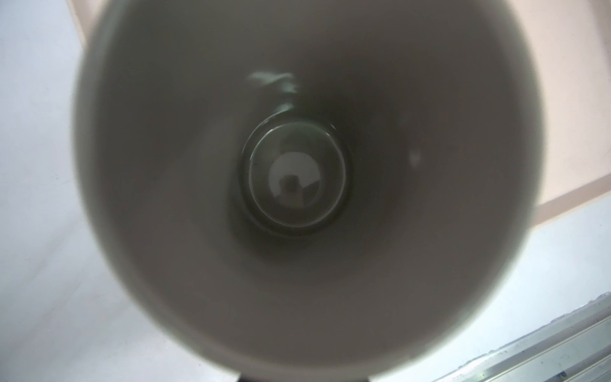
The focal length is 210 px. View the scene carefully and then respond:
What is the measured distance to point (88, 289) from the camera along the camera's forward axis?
13.7cm

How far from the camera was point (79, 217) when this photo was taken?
137mm

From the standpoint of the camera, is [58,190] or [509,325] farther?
[509,325]

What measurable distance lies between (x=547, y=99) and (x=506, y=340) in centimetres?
18.5

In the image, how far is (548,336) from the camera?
0.574 feet

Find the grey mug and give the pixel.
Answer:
[298,198]

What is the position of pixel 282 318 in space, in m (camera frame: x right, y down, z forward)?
(-0.006, 0.039, 0.068)

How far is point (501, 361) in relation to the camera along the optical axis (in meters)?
0.170

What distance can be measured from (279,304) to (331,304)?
0.69 inches

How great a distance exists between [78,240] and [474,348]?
29.2cm

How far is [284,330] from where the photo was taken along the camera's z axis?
0.209 feet

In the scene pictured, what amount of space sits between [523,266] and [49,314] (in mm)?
340

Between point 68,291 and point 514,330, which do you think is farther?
point 514,330

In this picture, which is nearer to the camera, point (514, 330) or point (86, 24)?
point (86, 24)

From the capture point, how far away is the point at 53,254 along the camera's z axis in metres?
0.135

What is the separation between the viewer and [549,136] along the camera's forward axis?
174mm

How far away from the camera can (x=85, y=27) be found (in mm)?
136

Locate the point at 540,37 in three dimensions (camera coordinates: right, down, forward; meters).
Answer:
(0.194, -0.112, 0.174)
